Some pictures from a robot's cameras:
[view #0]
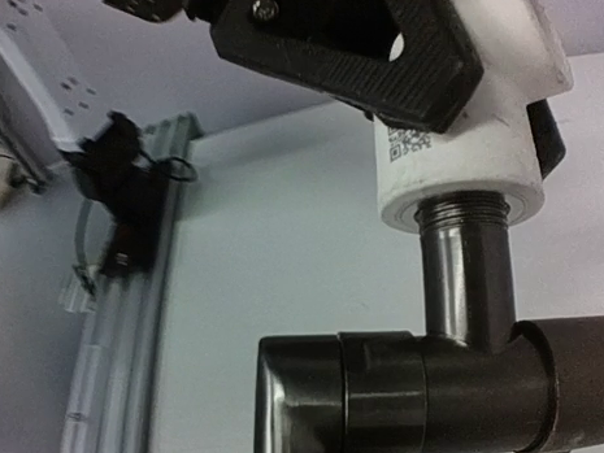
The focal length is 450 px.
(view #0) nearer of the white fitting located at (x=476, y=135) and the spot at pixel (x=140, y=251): white fitting located at (x=476, y=135)
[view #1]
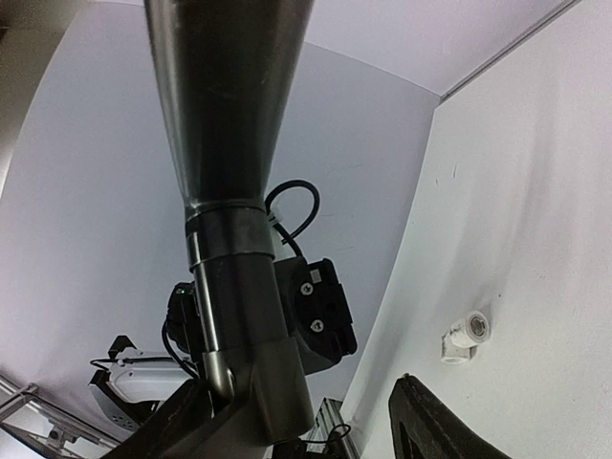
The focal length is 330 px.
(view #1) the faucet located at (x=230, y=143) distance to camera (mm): 70
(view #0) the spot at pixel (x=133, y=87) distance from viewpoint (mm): 643
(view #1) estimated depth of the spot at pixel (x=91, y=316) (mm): 619
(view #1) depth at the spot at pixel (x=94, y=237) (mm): 624
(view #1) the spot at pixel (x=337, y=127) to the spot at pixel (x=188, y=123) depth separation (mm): 619
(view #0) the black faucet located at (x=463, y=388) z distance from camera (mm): 74
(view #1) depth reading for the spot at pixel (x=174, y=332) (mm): 257
